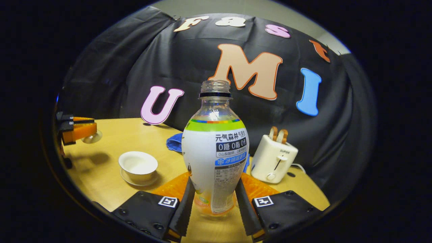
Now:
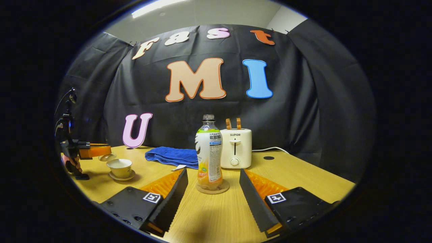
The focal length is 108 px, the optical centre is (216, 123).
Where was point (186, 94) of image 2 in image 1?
[233, 82]
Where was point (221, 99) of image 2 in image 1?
[270, 101]
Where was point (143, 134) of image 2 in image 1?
[167, 112]
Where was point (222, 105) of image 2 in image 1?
[268, 107]
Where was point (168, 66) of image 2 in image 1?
[220, 46]
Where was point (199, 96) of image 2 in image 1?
[248, 90]
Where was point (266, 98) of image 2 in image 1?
[311, 116]
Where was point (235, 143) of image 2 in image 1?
[280, 160]
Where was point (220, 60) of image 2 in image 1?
[280, 60]
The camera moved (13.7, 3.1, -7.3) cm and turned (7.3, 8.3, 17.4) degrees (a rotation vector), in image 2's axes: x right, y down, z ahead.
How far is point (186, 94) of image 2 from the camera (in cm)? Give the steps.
Same point in image 1: (233, 82)
Lens distortion: too large to triangulate
Estimated depth ≈ 63.7 cm
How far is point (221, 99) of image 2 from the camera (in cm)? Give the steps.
Same point in image 1: (270, 101)
Lens distortion: too large to triangulate
Estimated depth ≈ 64.1 cm
